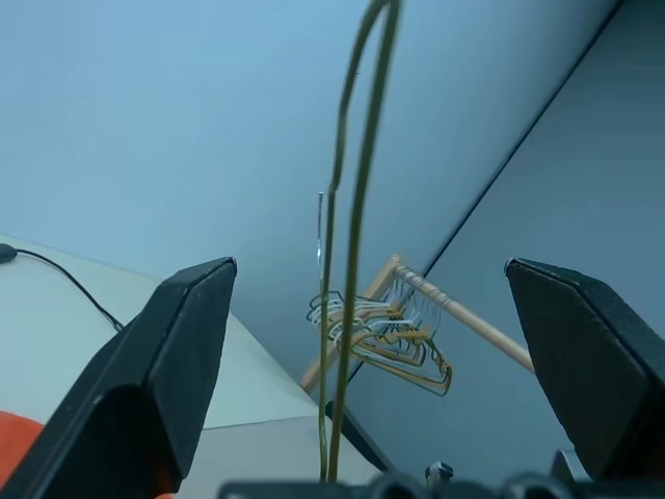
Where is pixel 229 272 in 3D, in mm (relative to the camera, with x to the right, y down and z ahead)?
(-26, 6, 102)

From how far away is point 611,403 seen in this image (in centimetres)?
6.7

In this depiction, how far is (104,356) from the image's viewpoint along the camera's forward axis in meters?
0.064

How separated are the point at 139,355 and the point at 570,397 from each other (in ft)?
0.259

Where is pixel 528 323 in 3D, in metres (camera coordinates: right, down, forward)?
(0.046, 0.017, 0.097)

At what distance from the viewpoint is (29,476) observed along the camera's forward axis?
0.051 m

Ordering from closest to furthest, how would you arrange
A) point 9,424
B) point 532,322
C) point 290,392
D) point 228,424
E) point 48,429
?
point 48,429
point 532,322
point 9,424
point 228,424
point 290,392

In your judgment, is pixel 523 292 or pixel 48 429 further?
pixel 523 292

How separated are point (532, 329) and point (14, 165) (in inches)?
26.30

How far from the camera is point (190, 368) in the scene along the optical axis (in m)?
0.073

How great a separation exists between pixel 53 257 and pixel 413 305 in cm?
62.8

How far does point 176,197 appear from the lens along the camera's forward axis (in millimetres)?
732

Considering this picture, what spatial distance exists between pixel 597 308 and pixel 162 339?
75 millimetres

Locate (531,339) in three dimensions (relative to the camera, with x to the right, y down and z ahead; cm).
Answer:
(4.6, 2.1, 9.5)

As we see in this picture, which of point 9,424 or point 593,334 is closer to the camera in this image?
point 593,334

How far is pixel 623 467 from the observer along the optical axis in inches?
2.57

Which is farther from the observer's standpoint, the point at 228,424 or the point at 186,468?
the point at 228,424

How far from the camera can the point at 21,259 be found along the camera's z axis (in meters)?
0.558

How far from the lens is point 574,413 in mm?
78

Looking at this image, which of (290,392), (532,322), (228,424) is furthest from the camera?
(290,392)

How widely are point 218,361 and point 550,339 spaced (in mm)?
73

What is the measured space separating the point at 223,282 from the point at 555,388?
0.077 metres

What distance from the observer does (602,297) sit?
75 mm
